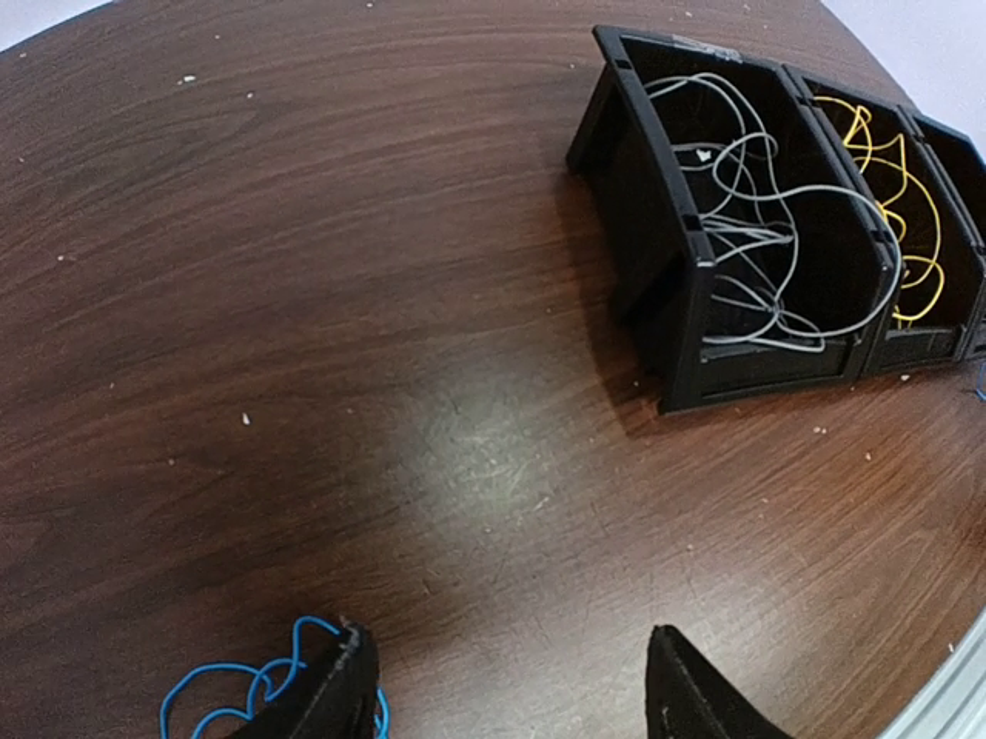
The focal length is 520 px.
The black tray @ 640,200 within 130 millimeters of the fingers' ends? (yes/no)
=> no
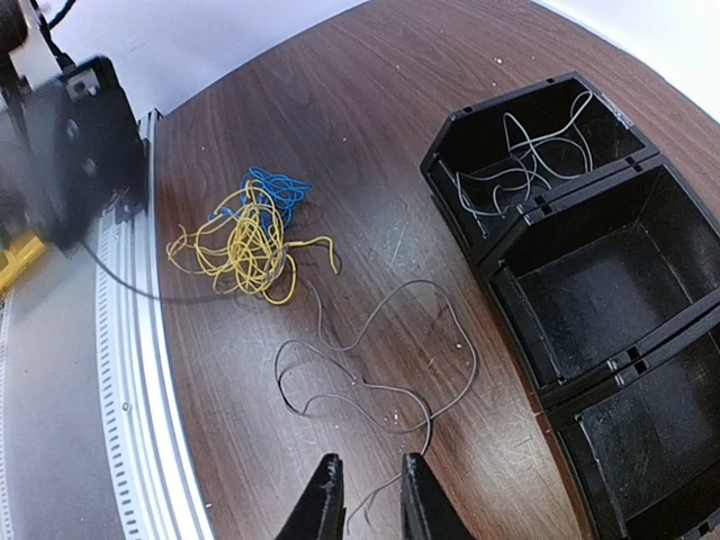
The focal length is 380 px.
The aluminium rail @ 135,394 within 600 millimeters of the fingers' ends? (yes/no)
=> yes
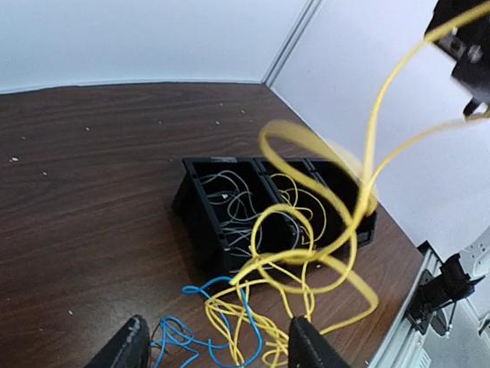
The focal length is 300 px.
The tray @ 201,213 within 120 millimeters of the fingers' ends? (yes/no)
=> no
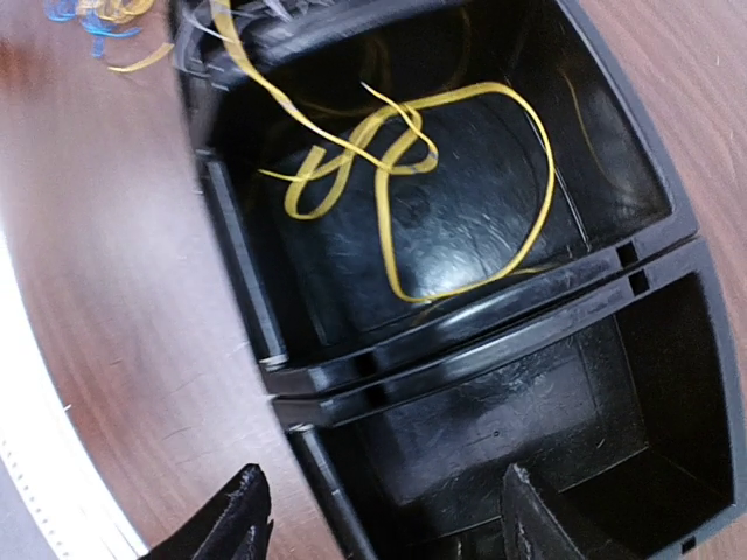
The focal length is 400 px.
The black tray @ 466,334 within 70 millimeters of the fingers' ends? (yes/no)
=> yes
